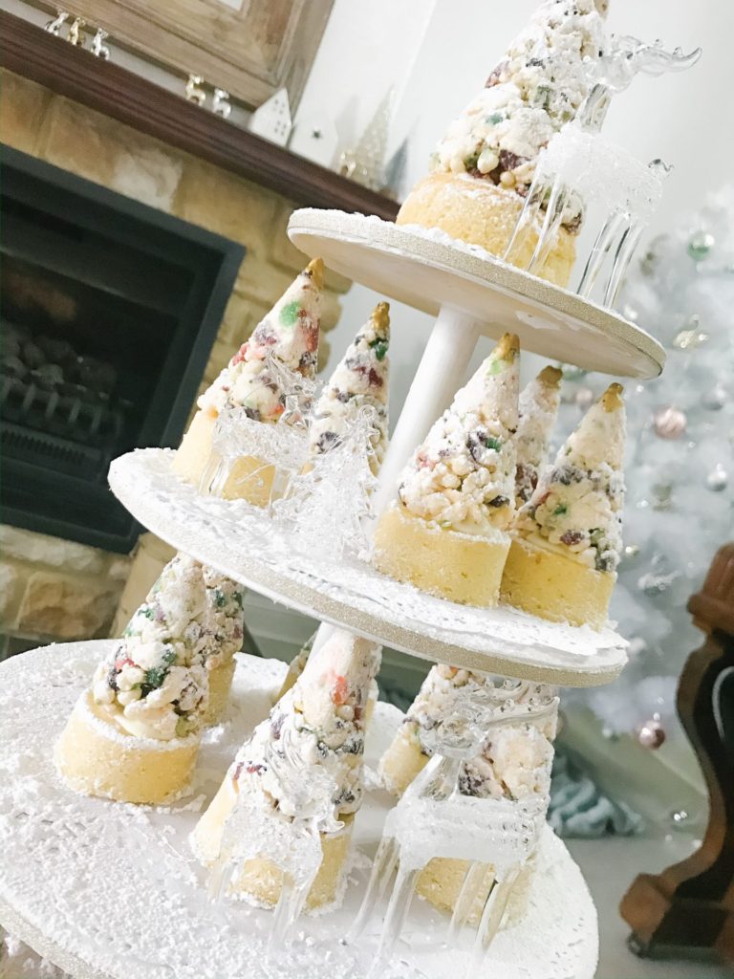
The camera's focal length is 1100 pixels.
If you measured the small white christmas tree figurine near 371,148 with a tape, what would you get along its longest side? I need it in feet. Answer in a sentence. Based on the photo, the length of the small white christmas tree figurine near 371,148 is estimated at 0.4 feet.
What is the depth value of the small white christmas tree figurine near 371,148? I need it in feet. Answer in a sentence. Looking through the camera, the small white christmas tree figurine near 371,148 is about 4.7 feet away.
